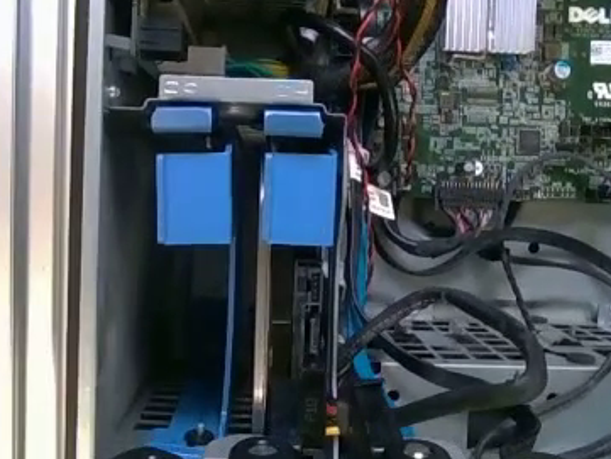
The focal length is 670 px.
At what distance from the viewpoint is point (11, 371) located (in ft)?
1.11

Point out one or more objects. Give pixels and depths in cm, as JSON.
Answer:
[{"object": "disk", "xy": [281, 317], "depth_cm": 19.8}]

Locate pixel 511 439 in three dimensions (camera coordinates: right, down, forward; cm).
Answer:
(7.6, 7.7, 25.3)

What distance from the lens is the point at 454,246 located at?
323 mm

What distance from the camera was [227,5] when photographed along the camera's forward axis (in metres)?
0.29

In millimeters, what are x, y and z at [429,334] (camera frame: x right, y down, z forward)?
(52, 44, 290)

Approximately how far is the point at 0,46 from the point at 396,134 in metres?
0.21

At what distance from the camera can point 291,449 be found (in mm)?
110

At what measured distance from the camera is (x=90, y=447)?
18.0cm

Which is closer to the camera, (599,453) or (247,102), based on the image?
(247,102)

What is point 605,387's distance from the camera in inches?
10.21

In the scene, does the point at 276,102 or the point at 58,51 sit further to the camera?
the point at 58,51

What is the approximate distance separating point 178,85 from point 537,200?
214 mm

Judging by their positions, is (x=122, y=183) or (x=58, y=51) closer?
(x=122, y=183)

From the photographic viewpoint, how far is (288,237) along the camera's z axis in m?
0.19

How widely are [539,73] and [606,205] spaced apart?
77 millimetres

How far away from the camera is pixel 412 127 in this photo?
1.068ft

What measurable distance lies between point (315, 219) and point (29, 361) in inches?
8.67
